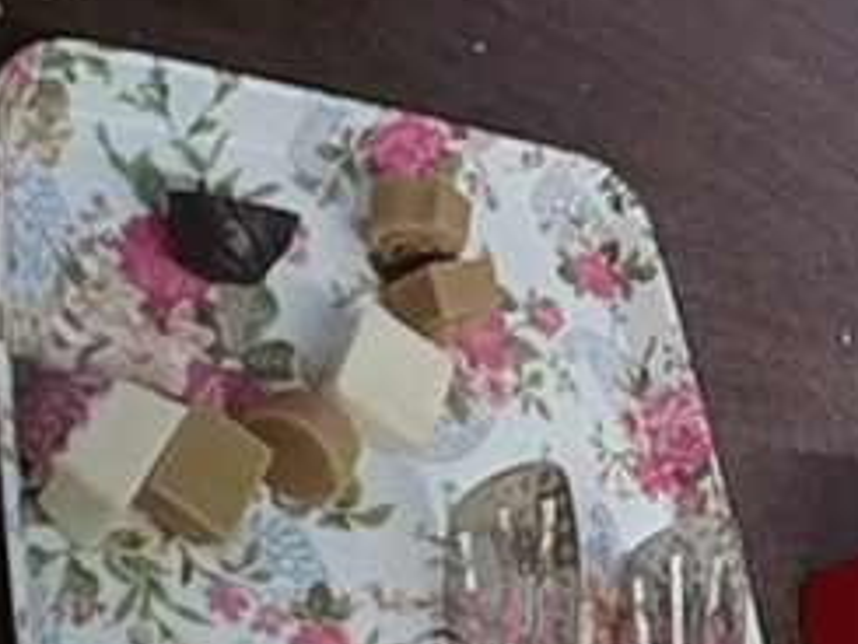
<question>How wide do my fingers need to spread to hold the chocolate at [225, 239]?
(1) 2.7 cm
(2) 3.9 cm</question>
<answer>1</answer>
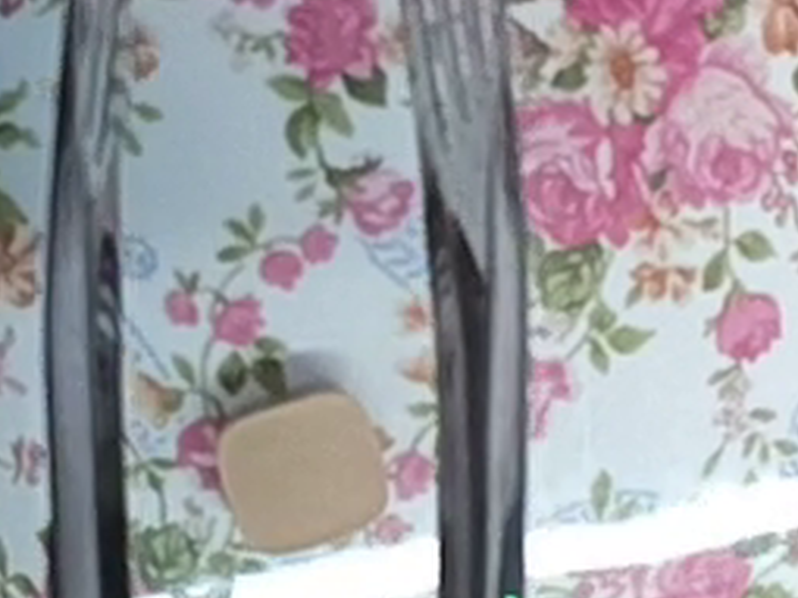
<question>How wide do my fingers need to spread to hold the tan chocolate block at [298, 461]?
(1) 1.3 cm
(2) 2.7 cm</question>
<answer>2</answer>
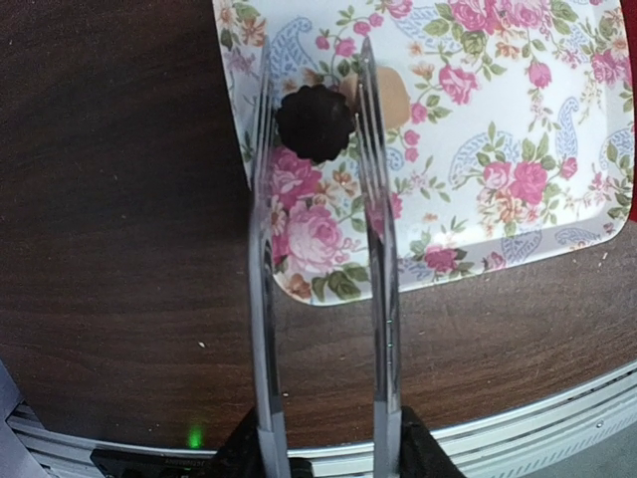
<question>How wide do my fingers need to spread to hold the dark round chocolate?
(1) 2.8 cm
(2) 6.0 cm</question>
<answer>1</answer>
